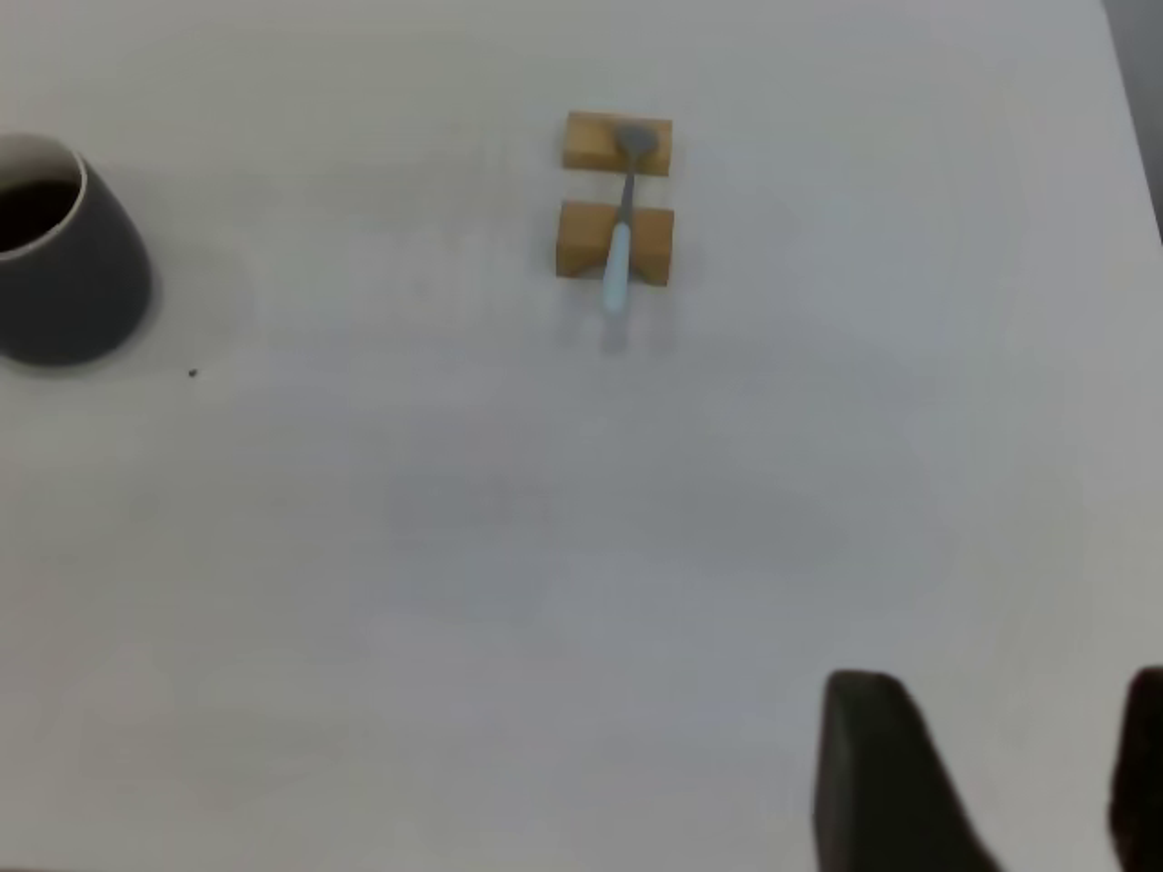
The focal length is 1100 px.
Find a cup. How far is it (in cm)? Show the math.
Position in the image: (75, 264)
Edge pixels: (75, 151), (75, 364)
Size in pixels = 364 - 151 = 213 px
True size ≈ 10.5 cm
Depth = focal length * true size / size in pixels = 1100 * 10.5 / 213 = 54.2 cm
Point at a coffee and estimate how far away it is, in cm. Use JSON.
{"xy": [33, 208], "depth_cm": 54.4}
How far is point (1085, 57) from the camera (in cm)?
68.0
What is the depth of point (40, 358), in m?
0.552
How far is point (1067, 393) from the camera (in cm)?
57.0
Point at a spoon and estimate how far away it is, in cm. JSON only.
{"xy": [636, 140], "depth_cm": 61.6}
